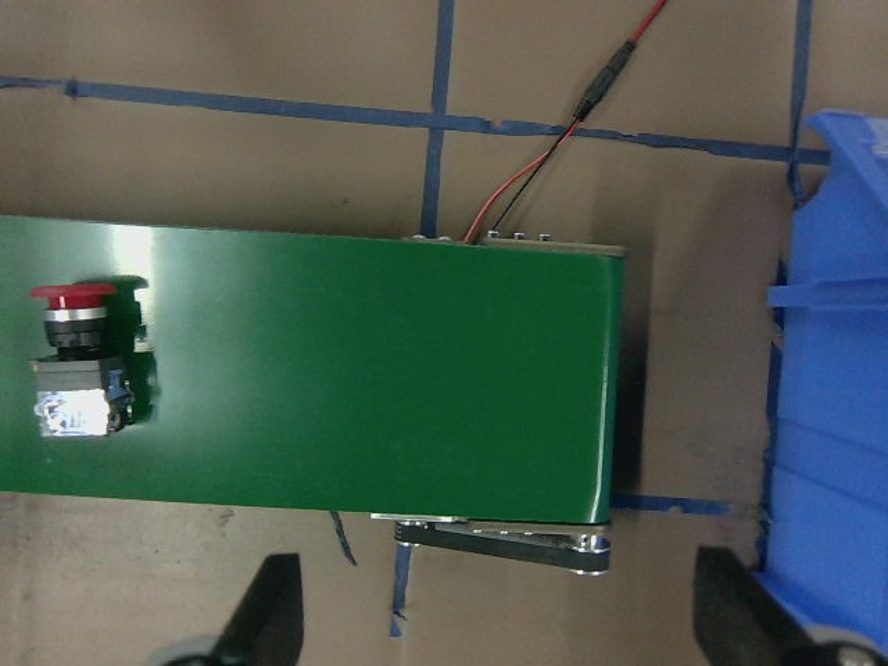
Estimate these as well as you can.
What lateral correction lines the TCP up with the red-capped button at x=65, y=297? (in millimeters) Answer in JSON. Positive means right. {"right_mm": -209}
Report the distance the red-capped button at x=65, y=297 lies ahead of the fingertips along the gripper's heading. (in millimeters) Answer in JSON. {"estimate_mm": 178}
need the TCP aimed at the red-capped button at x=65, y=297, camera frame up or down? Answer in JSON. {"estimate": "up"}
